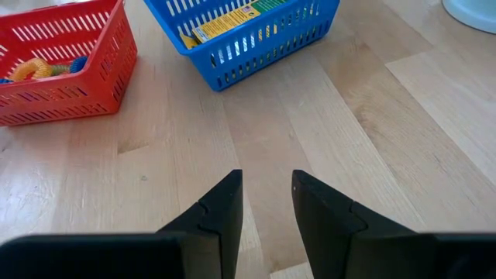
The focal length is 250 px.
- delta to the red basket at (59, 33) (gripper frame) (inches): 8.2 left, 2.6 up, 7.4 forward
